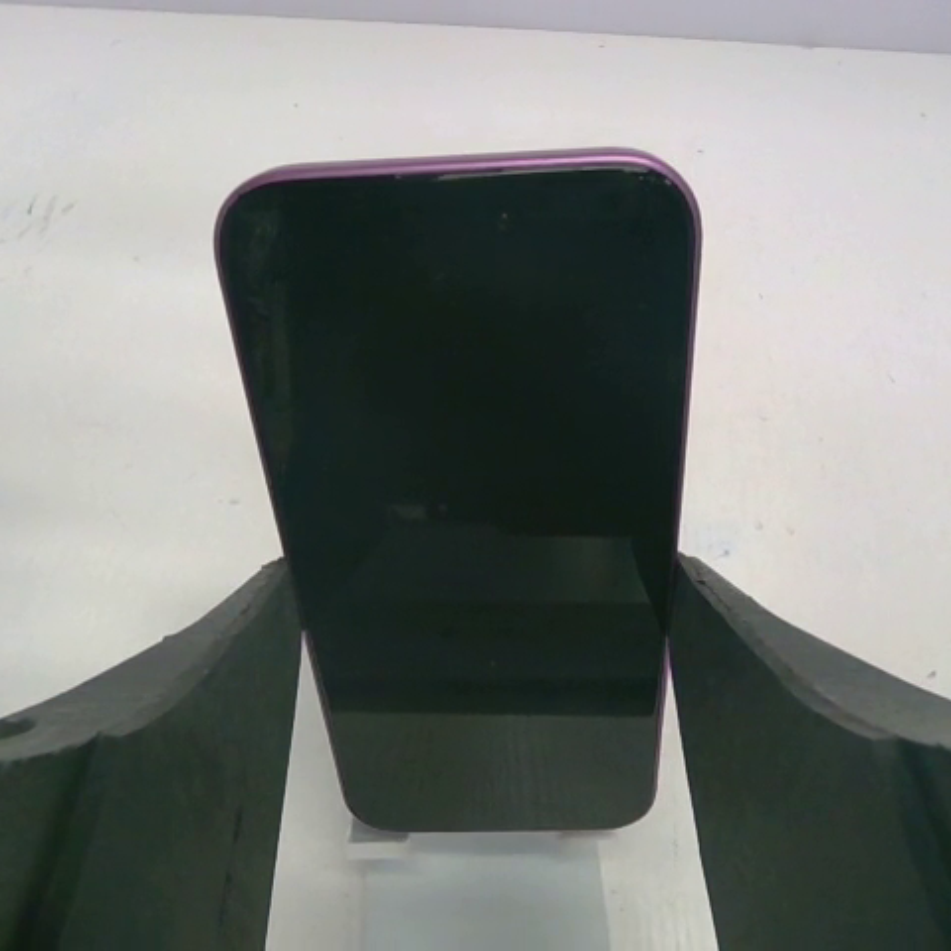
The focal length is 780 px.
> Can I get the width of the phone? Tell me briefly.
Width-wise, the phone comes in at 71 mm.
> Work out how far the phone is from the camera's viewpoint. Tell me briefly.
Relative to the camera, the phone sits at a depth of 119 mm.
